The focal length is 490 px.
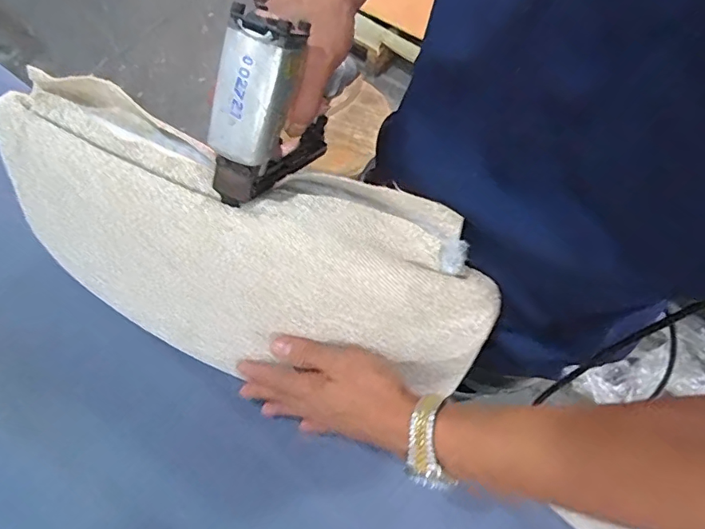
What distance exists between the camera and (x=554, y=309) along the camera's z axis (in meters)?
0.35

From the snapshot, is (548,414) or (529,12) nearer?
(529,12)

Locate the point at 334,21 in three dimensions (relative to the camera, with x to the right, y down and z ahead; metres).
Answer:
(-0.013, -0.164, 0.334)

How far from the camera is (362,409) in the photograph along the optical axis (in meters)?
0.36

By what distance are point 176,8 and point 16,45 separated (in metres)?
0.62

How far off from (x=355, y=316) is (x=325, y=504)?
20.4 centimetres

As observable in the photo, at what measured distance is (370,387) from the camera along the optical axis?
1.197 ft

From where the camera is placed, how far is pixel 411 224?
356mm

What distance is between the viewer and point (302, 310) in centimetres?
37.8

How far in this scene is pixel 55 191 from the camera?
408 mm

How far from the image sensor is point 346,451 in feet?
1.54

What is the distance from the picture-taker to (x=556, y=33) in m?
0.22

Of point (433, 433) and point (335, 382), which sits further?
point (335, 382)

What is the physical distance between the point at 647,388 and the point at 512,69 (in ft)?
1.27

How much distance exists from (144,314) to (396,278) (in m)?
0.26

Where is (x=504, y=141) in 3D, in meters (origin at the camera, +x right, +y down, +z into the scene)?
(0.079, -0.064, 0.265)

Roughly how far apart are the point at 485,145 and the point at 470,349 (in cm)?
17.0

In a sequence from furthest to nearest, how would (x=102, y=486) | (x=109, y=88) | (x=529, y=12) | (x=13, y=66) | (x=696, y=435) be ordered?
(x=13, y=66) → (x=102, y=486) → (x=109, y=88) → (x=696, y=435) → (x=529, y=12)

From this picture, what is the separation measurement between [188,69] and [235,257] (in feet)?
5.06

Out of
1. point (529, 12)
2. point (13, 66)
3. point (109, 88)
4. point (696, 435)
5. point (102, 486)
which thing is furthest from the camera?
point (13, 66)

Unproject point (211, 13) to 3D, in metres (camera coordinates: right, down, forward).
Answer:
(-0.514, -0.916, 1.781)

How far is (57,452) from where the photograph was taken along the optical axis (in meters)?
0.48

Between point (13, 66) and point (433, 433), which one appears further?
point (13, 66)
